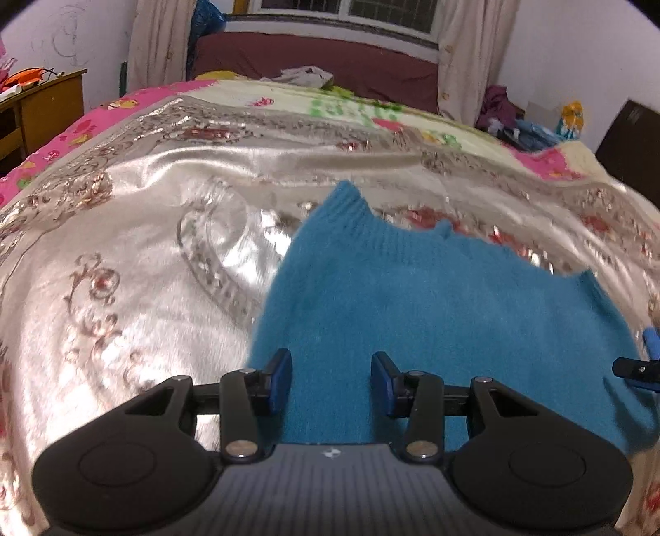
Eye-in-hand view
which farther pixel 234,419 or pixel 116,143: pixel 116,143
depth to pixel 338,315 (mm): 201
camera range to pixel 196,251 (mm): 252
